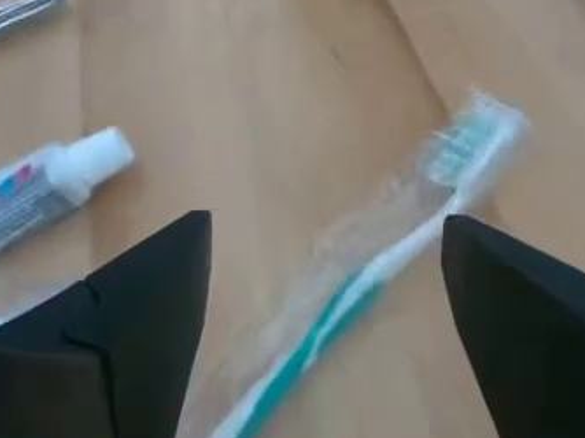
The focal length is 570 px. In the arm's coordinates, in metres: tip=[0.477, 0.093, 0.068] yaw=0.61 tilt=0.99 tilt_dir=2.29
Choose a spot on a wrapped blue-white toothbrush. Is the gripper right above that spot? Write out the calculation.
Wrapped blue-white toothbrush: at (386, 256)
Where the gripper would land: (359, 346)
Error right in the image ≈ 0.010 m
Error up in the image ≈ 0.026 m
Image right, in the arm's axes = (cos(yaw), sin(yaw)) = (cos(0.61), sin(0.61)) = (0.820, 0.573)
Image up, in the arm's axes = (-sin(yaw), cos(yaw)) = (-0.573, 0.820)
Move = error right × image right + error up × image up = 0.010 × (0.820, 0.573) + 0.026 × (-0.573, 0.820) = (-0.007, 0.027) m
Target = tip + move = (0.477, 0.093) + (-0.007, 0.027) = (0.470, 0.120) m
Distance to move = √((-0.007)² + 0.027²) = 0.028 m
Lined up (within 0.02 m)? 0.028 ≥ 0.02, so no
